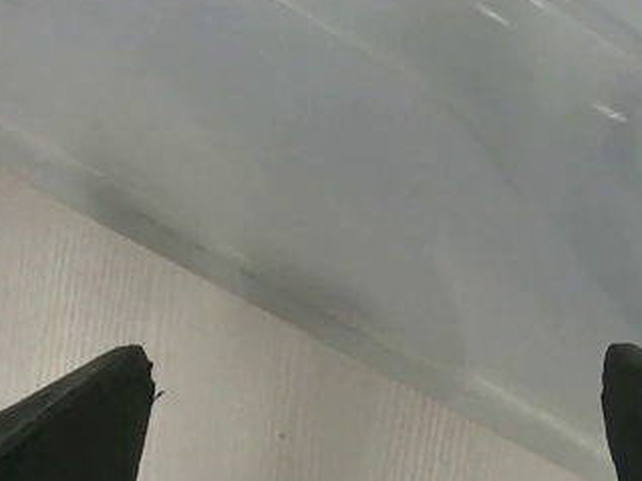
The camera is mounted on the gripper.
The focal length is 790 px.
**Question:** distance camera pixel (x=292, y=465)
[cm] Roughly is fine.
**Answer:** 39 centimetres.

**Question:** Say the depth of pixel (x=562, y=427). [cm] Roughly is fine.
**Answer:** 40 centimetres.

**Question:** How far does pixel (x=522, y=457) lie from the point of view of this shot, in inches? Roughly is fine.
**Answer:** 16 inches.

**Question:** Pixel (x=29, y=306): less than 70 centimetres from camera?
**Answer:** Yep.

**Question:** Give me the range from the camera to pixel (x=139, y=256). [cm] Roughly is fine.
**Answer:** 38 centimetres.

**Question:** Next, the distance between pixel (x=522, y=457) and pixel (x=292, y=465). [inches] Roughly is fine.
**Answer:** 5 inches.

